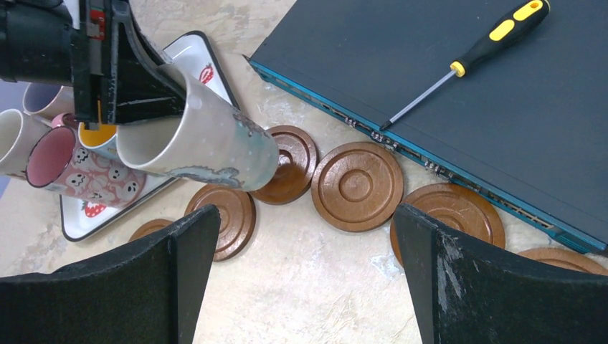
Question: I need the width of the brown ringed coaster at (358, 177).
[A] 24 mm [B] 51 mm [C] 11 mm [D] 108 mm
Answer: [D] 108 mm

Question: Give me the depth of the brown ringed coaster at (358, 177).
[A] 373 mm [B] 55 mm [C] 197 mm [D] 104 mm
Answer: [A] 373 mm

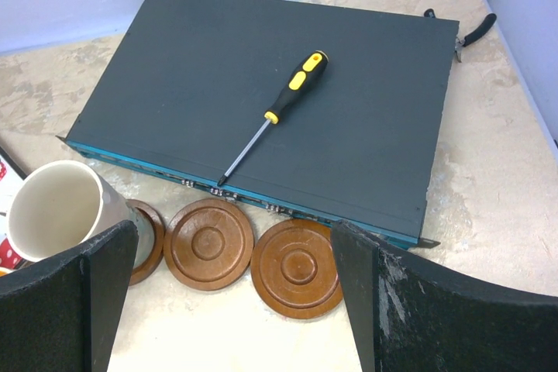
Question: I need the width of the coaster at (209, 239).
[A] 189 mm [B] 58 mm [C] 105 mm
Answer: [C] 105 mm

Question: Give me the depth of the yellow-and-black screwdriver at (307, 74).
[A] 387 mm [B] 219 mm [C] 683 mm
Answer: [A] 387 mm

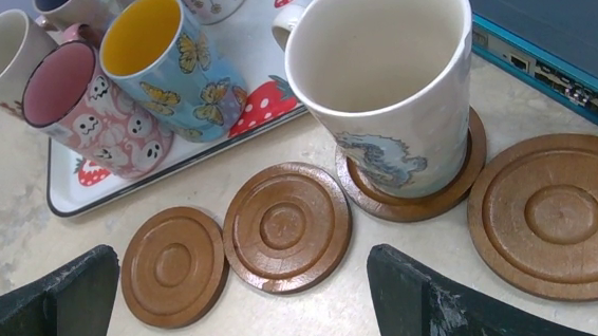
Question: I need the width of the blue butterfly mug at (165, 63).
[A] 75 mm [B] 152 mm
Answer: [A] 75 mm

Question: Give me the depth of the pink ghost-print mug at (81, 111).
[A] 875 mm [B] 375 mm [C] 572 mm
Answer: [B] 375 mm

